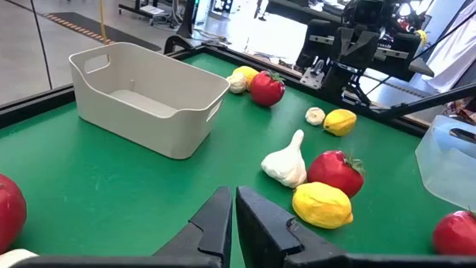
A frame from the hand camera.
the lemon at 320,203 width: 1.9 inches.
